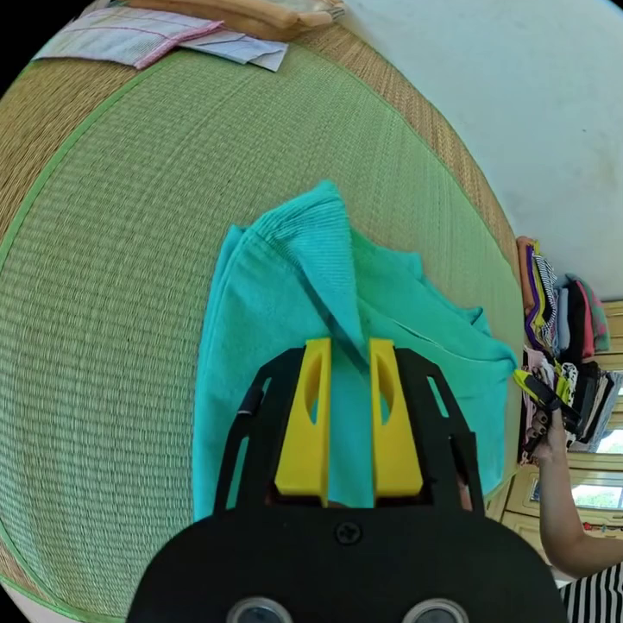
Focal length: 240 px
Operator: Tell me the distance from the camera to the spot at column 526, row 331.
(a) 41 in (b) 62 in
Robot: a
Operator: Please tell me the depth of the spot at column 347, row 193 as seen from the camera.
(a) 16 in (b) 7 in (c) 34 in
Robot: a
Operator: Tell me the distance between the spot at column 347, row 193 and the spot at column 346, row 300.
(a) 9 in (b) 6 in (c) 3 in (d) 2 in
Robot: a
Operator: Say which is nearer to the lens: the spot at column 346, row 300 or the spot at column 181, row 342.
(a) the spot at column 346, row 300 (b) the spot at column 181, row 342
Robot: b
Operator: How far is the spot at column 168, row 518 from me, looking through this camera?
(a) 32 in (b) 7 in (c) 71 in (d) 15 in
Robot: b
